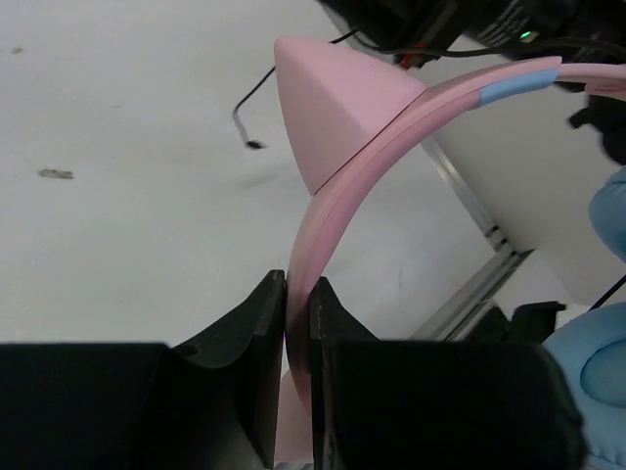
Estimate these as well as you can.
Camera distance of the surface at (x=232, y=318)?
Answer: Roughly 97 mm from the viewpoint.
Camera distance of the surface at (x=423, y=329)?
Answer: Roughly 544 mm from the viewpoint.
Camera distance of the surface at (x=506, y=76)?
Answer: Roughly 107 mm from the viewpoint.
